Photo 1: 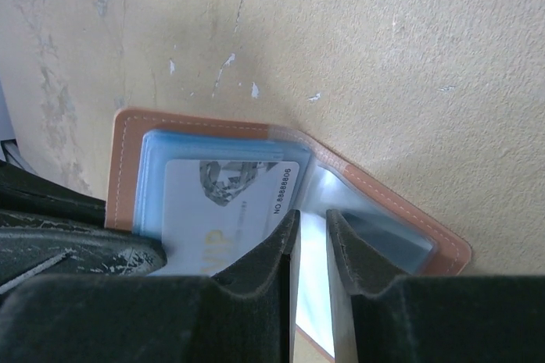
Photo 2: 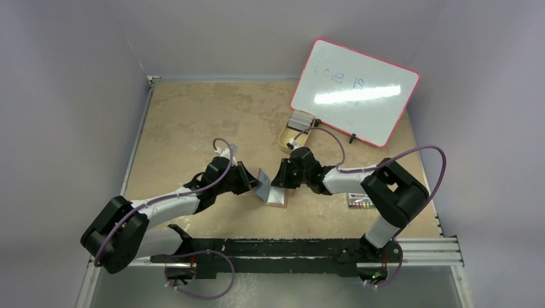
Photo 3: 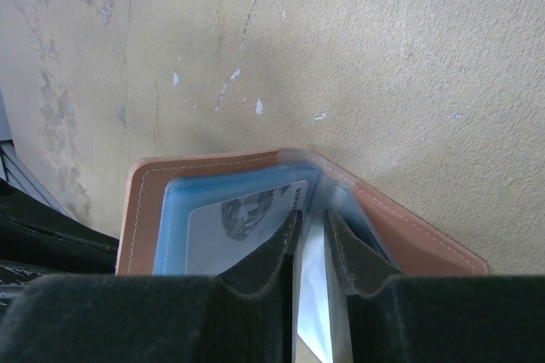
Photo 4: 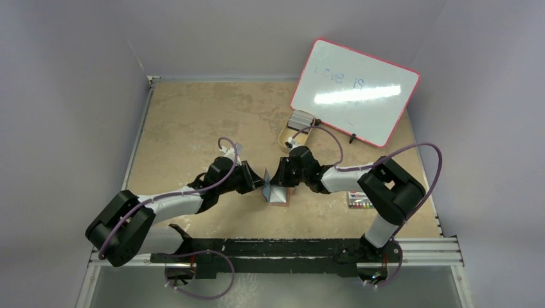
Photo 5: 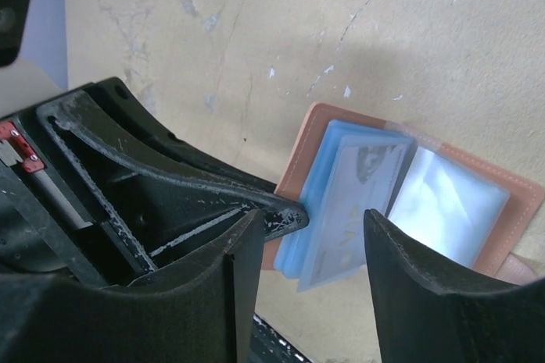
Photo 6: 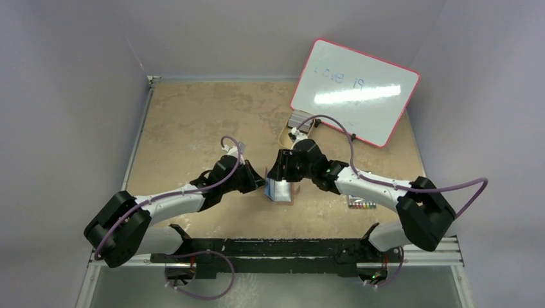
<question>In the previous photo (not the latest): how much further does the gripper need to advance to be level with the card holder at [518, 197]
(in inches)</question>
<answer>~0.9 inches</answer>
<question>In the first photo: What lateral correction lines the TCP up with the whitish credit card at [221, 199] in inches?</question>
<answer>left by 1.4 inches</answer>
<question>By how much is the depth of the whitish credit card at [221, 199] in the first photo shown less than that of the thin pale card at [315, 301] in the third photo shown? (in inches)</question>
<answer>1.1 inches</answer>
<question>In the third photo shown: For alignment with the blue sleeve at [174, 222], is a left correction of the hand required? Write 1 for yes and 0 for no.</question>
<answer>1</answer>
